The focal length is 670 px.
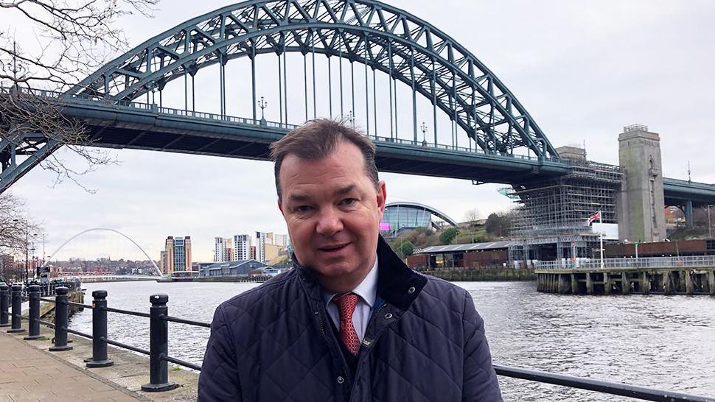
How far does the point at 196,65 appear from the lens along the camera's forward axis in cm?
4409

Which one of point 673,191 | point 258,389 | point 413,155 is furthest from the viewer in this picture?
point 673,191

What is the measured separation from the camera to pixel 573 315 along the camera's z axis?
26516 mm

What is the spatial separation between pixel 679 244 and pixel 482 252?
2446 centimetres

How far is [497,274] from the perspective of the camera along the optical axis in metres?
65.8

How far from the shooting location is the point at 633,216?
64.2 m

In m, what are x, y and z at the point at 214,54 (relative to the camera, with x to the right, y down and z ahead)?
(-9.80, -10.11, 45.81)

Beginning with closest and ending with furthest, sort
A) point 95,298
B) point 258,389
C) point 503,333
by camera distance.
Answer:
point 258,389
point 95,298
point 503,333

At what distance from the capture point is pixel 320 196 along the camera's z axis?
1.78m

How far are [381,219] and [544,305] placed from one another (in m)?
32.6

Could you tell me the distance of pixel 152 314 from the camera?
603 centimetres

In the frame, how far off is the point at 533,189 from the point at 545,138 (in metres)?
5.18

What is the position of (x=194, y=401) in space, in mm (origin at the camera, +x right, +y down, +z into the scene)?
(-1357, 1677, 5566)

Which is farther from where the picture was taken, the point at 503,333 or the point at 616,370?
the point at 503,333

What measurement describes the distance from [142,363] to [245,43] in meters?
43.0

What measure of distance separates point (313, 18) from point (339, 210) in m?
48.6

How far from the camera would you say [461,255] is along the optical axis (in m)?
79.9

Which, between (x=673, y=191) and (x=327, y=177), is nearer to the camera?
(x=327, y=177)

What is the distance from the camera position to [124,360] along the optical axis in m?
8.10

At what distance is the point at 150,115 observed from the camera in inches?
1452

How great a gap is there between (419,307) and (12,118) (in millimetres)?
8374

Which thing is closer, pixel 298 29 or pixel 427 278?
pixel 427 278

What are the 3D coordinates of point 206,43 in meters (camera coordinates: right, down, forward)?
(-10.01, -10.45, 44.06)
